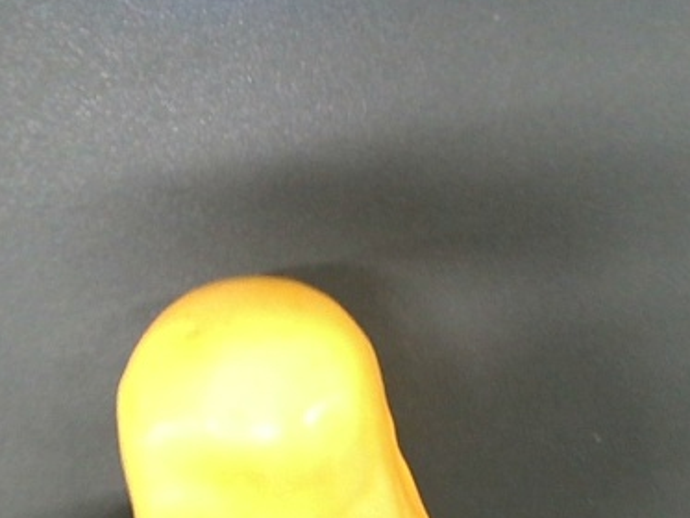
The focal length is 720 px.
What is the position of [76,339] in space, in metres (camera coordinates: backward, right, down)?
(-0.158, -0.060, 0.018)

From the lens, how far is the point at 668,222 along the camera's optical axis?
0.539ft

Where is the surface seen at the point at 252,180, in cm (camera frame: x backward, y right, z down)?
(-15.6, -2.0, -1.7)

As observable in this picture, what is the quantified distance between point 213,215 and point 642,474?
121 mm

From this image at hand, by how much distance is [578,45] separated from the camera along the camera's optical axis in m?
0.158

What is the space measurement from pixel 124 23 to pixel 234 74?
2.4 cm

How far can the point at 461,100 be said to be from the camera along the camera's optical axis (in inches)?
6.20

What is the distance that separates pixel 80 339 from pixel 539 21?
0.397 ft

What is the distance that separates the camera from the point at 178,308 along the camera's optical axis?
12.6 centimetres

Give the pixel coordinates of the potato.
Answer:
(271,496)

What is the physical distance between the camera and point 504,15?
0.512 ft

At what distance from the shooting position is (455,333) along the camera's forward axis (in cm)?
16.4

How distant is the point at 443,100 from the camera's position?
0.516ft

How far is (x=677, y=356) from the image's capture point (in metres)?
0.169

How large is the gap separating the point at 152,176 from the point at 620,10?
0.106 meters
